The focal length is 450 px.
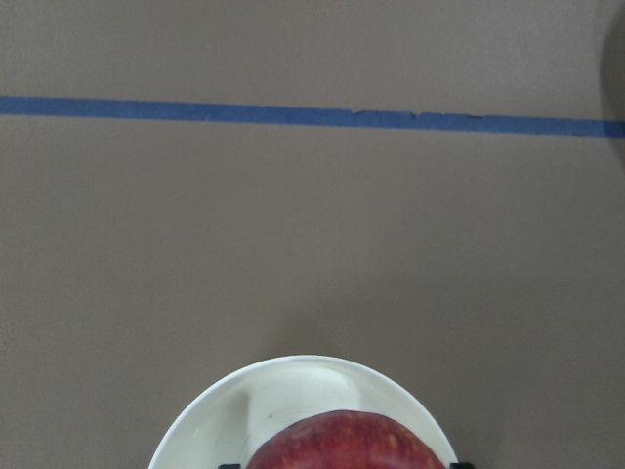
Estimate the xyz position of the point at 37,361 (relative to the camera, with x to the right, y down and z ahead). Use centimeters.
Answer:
(-13.0, 5.9, 21.3)

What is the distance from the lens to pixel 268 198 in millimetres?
228

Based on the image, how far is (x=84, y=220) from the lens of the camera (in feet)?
0.730

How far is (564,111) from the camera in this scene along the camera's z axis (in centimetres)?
24.1

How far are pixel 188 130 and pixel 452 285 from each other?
15.4 centimetres

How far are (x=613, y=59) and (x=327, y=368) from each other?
0.747 ft

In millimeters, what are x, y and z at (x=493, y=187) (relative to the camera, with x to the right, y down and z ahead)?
(94, -25, 234)

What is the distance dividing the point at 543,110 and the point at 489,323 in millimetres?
117

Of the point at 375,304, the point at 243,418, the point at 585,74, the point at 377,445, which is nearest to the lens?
the point at 377,445

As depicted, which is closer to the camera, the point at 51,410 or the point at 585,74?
the point at 51,410

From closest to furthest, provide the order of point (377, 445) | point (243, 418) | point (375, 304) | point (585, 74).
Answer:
point (377, 445)
point (243, 418)
point (375, 304)
point (585, 74)

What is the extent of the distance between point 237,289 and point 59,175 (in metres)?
0.106

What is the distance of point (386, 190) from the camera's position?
231 millimetres

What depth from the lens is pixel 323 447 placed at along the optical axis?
0.461 ft

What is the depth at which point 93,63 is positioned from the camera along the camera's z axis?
0.233 metres

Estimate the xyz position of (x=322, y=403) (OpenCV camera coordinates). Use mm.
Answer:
(5, 75, 205)

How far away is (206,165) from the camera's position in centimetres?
22.9

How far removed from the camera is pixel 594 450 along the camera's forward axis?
0.219 meters

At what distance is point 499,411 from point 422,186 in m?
0.117

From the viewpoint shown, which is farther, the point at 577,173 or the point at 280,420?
the point at 577,173

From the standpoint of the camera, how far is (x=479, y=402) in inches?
8.65

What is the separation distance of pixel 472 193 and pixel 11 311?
234 mm
